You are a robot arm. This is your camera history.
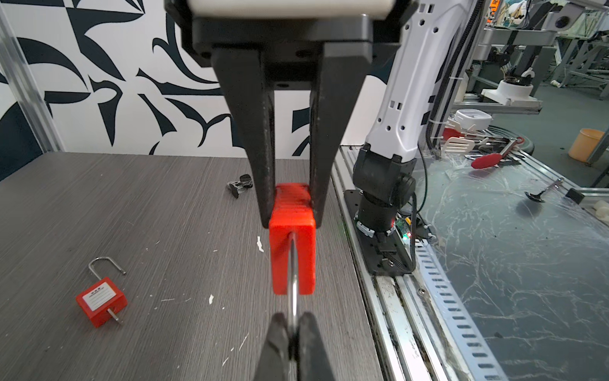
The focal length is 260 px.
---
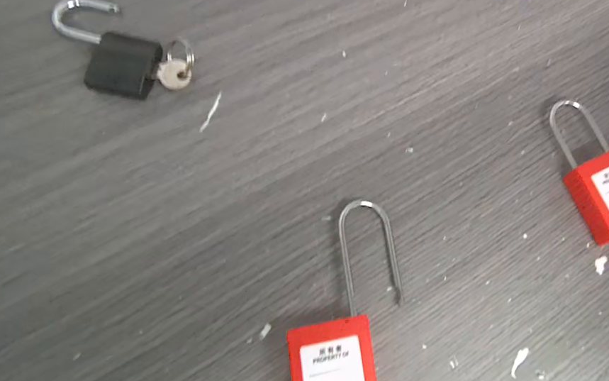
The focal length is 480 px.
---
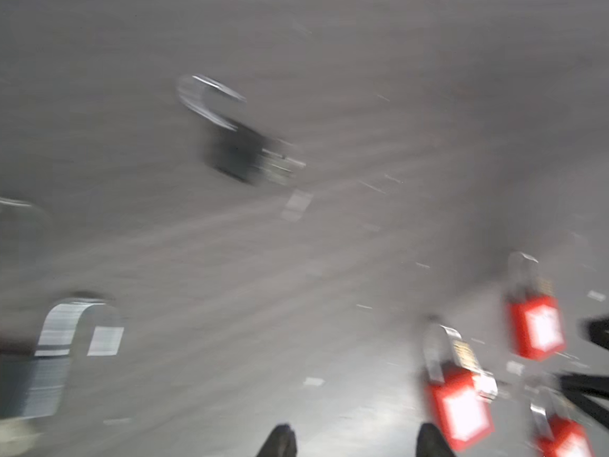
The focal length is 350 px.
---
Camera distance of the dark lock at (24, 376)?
The dark lock at (24, 376) is at a depth of 19.6 cm.

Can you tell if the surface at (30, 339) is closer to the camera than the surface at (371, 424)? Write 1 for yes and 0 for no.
1

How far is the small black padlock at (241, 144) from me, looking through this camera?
Along the camera's viewing axis, the small black padlock at (241, 144) is 23.8 cm out.

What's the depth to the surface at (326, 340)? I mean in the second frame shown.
The image puts the surface at (326, 340) at a depth of 23.1 cm.

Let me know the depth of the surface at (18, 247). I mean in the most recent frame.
From where the picture was taken, the surface at (18, 247) is about 21.1 cm away.

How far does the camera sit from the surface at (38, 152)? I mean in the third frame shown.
The estimated depth of the surface at (38, 152) from the camera is 22.0 cm.

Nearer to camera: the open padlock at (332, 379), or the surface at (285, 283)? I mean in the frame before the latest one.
Between the surface at (285, 283) and the open padlock at (332, 379), the nearer to the camera turns out to be the open padlock at (332, 379).

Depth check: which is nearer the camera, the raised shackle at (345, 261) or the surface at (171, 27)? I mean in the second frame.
Of the raised shackle at (345, 261) and the surface at (171, 27), nearest the camera position is the raised shackle at (345, 261).

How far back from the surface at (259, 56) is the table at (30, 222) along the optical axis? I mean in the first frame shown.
The distance from the camera to the table at (30, 222) exceeds that to the surface at (259, 56) by 33.2 cm.

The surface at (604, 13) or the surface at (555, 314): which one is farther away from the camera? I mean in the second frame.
Given the surface at (604, 13) and the surface at (555, 314), the farther one from the lens is the surface at (604, 13).

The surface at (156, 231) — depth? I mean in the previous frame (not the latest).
From the lens, the surface at (156, 231) is about 27.2 cm away.

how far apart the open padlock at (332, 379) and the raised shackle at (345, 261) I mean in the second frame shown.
The segment joining the open padlock at (332, 379) and the raised shackle at (345, 261) has a length of 5.9 cm.

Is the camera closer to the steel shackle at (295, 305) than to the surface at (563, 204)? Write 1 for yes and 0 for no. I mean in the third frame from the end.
1

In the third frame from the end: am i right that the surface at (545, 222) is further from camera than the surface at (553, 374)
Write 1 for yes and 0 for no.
1

